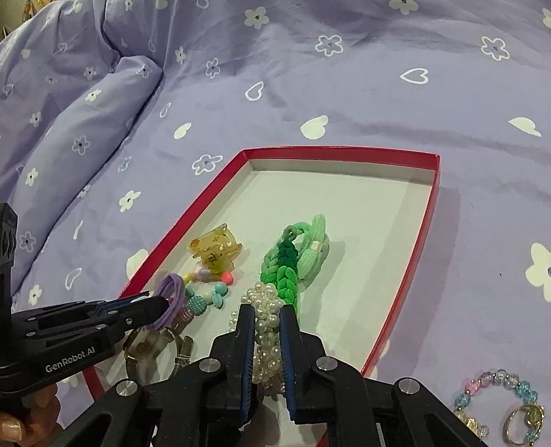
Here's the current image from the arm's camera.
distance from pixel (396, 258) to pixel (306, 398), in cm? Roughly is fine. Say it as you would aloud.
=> twelve centimetres
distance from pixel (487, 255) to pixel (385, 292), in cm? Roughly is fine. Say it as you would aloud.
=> eight centimetres
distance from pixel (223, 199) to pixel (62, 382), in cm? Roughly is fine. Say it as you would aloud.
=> twenty-nine centimetres
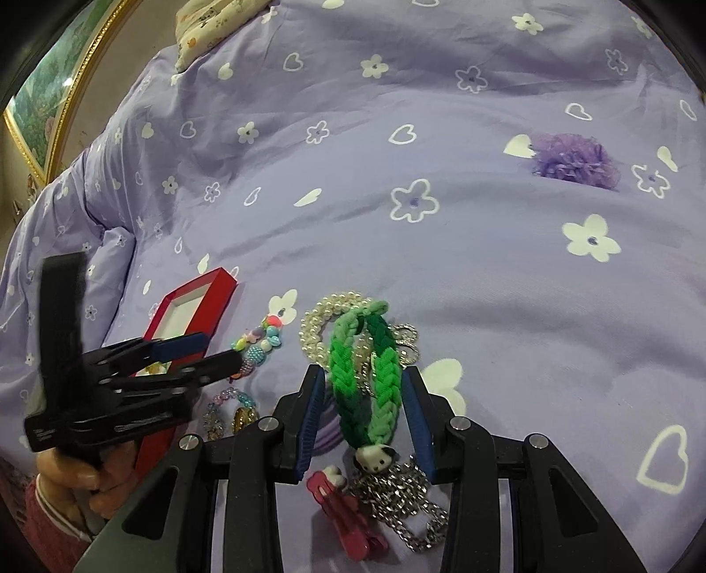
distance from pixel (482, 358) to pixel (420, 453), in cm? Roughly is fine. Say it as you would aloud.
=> seven centimetres
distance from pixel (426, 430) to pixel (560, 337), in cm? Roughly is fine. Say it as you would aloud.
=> nine centimetres
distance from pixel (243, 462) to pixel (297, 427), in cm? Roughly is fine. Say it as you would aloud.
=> two centimetres
